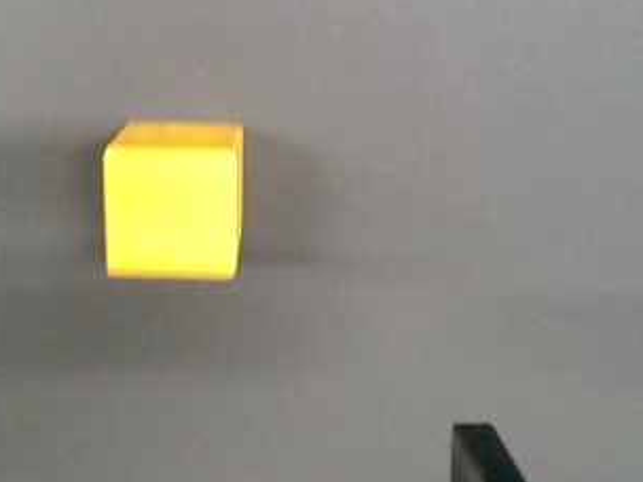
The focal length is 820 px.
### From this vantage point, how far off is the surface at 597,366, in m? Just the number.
0.375

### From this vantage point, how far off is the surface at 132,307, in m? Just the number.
0.354

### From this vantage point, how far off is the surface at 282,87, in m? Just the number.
0.332

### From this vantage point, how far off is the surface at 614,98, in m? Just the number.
0.341

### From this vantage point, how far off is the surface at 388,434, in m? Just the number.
0.379

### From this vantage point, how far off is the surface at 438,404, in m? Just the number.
0.376

